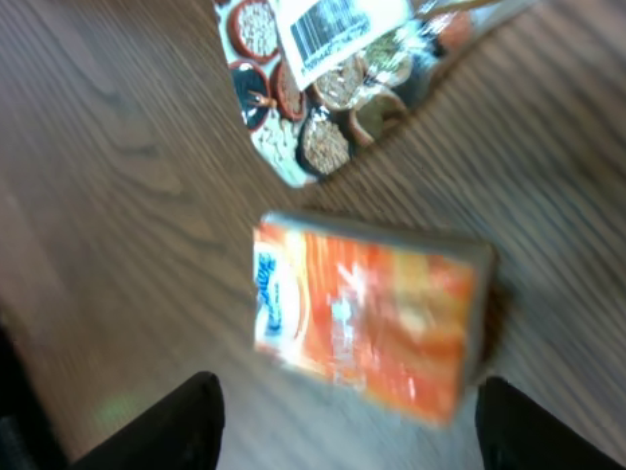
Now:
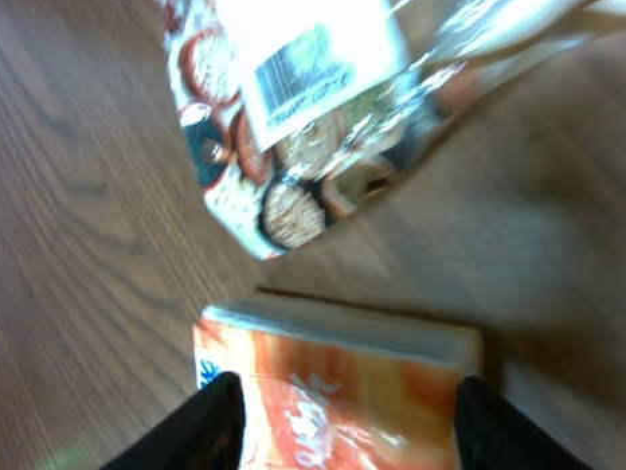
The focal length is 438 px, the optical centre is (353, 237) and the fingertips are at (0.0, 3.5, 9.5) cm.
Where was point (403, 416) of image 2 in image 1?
[428, 298]
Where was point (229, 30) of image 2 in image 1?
out of view
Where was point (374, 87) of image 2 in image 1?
[388, 33]
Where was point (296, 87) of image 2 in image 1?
[328, 34]
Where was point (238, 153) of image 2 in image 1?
[277, 99]
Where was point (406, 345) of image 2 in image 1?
[431, 245]
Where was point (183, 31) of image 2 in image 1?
[230, 1]
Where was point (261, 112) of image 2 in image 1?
[297, 59]
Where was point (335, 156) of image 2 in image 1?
[357, 92]
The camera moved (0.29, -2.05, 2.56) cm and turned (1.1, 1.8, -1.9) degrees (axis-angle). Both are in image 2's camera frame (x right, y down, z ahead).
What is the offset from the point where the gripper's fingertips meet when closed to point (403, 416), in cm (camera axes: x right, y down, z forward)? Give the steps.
Match in image 1: (428, 298)
Lens distortion: small
With the camera's turn undone = (428, 298) rotated by (-1.1, -1.8, 1.9) degrees = (412, 309)
Disparity in y = 309 − 416 = -107 px
Pixels from centre = 309 − 237 = 72 px
Depth = (focal length × move down − pixels from centre × move ahead) ÷ disparity = (438 × (-2.05) − 72 × 2.56) ÷ (-107) = (-897.9 − 184.32) ÷ (-107) = -1082.22 ÷ (-107) = 10.1 cm
Right of the camera = (x − centre x) × depth ÷ focal length = (403 − 353) × 10.1 ÷ 438 = 1.2 cm
Down from the camera = (y − centre y) × depth ÷ focal length = (416 − 237) × 10.1 ÷ 438 = 4.1 cm
From the fingertips = (right, down, depth) − fingertips = (1.2, 4.1, 10.1) − (0.0, 3.5, 9.5) = (1.2, 0.6, 0.6) cm
Between the fingers? yes
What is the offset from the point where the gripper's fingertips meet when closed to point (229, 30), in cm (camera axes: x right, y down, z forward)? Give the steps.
Match in image 1: out of view, so can't triangulate
Depth by eye ≈ 10.3 cm
Right of the camera = (x − centre x) × depth ÷ focal length = (229 − 353) × 10.3 ÷ 438 = -2.9 cm
Down from the camera = (y − centre y) × depth ÷ focal length = (30 − 237) × 10.3 ÷ 438 = -4.9 cm
From the fingertips = (right, down, depth) − fingertips = (-2.9, -4.9, 10.3) − (0.0, 3.5, 9.5) = (-2.9, -8.4, 0.8) cm
Between the fingers? no
